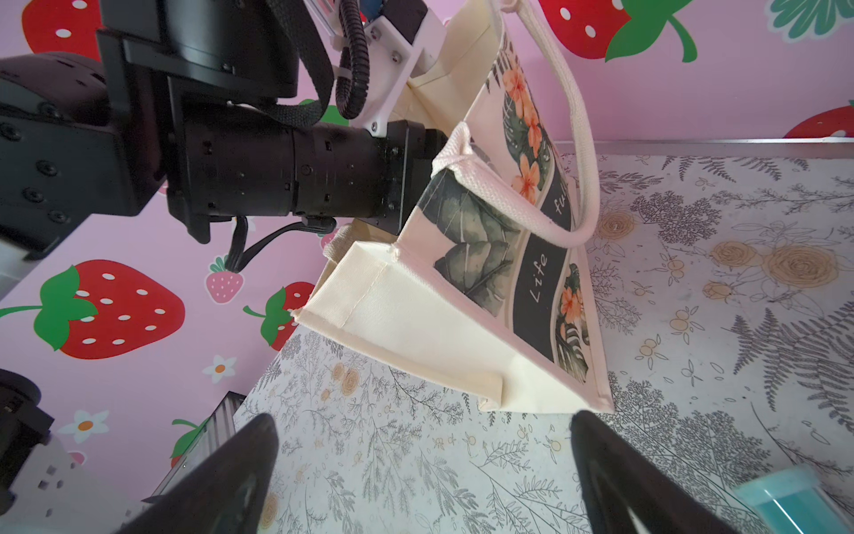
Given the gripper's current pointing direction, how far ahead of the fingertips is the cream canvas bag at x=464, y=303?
Roughly 0.079 m.
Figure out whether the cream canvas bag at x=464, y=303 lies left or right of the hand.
Right.
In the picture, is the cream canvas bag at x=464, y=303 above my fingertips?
Yes.
